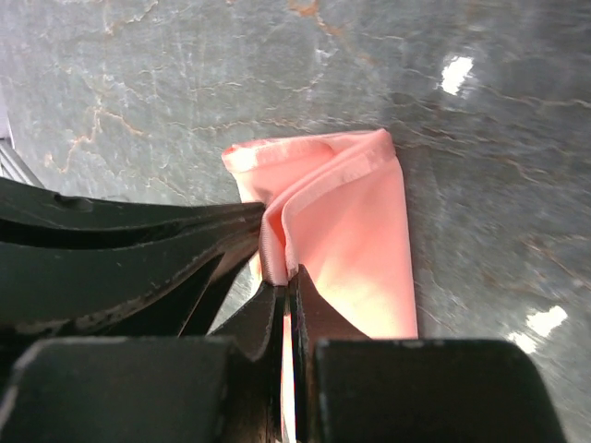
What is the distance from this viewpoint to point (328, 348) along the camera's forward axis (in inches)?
1.37

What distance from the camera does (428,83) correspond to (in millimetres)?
129

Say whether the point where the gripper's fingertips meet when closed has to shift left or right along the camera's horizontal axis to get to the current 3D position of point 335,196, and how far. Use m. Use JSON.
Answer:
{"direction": "right", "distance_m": 0.019}

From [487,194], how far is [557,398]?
79 millimetres

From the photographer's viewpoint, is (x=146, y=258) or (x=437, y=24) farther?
(x=437, y=24)

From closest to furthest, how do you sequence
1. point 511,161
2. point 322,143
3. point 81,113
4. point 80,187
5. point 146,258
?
1. point 146,258
2. point 511,161
3. point 322,143
4. point 81,113
5. point 80,187

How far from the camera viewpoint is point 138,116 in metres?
0.266

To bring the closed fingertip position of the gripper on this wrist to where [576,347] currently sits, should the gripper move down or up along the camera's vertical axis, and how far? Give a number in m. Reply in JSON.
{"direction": "down", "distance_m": 0.022}

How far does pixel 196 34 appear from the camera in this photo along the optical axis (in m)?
0.200

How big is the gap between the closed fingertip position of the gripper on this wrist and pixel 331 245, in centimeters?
2.3

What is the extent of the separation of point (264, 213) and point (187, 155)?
121mm

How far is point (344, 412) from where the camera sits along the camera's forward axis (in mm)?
31

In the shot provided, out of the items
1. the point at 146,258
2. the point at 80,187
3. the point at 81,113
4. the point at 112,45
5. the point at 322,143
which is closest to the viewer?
the point at 146,258

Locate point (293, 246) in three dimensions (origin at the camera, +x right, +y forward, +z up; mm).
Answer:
(0, 133, -9)

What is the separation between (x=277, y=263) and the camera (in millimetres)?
128

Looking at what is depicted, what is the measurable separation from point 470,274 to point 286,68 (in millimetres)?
120

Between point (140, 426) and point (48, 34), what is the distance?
1.360ft

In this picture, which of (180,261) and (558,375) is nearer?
(180,261)

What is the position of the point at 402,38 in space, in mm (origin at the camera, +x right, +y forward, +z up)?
(39, 130, 67)

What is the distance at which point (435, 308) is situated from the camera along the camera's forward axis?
0.500 ft

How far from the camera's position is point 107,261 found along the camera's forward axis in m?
0.082

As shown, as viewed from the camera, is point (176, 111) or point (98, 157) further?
point (98, 157)

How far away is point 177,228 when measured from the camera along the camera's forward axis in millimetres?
110

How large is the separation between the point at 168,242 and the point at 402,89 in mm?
100

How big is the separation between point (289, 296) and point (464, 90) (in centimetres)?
9.1

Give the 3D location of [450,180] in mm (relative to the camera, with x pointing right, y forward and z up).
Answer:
(58, 134, 16)

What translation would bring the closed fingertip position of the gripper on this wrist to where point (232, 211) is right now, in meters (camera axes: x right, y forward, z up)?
(-0.021, -0.017, 0.025)
